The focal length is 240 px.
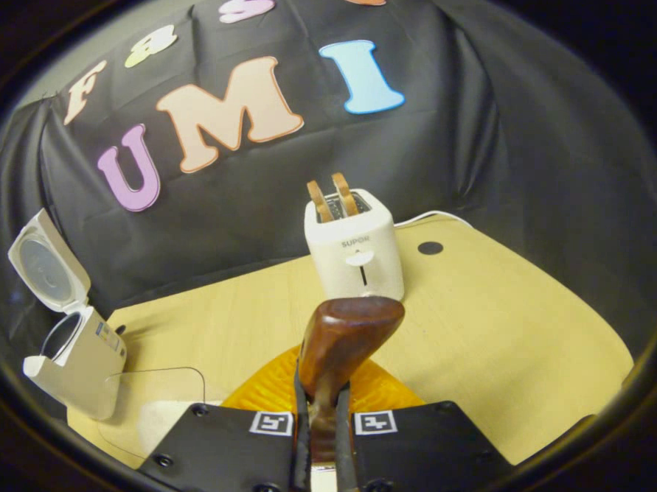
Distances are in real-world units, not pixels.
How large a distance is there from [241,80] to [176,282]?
0.76 meters

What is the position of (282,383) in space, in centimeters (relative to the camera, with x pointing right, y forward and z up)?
(-2.0, 9.0, -7.1)

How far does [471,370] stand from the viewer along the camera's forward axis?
0.667ft

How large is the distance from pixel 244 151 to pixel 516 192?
2.717ft

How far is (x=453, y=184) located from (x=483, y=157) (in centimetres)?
14.7

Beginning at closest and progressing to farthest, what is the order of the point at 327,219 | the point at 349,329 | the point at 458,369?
1. the point at 349,329
2. the point at 458,369
3. the point at 327,219

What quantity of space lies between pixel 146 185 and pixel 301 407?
0.78 metres

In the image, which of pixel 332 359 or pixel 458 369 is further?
pixel 458 369

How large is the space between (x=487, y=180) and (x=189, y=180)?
0.87 meters

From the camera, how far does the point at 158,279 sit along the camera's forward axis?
672mm

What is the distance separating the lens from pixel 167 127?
1.610 feet

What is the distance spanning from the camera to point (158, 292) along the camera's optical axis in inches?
27.17

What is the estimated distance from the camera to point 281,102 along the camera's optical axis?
0.52 meters

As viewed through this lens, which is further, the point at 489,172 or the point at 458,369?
the point at 489,172

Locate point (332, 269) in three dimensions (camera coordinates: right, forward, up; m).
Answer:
(0.005, 0.284, -0.032)

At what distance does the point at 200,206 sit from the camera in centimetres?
60.9

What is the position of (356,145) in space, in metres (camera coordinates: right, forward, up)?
(0.074, 0.564, 0.296)

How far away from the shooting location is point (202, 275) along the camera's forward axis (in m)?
0.70

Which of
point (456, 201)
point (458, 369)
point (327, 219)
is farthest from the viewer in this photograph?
point (456, 201)

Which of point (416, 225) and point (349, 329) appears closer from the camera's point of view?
point (349, 329)

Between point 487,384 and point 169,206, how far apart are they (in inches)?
33.07

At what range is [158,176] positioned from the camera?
54.5 centimetres

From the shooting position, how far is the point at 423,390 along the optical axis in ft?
0.67
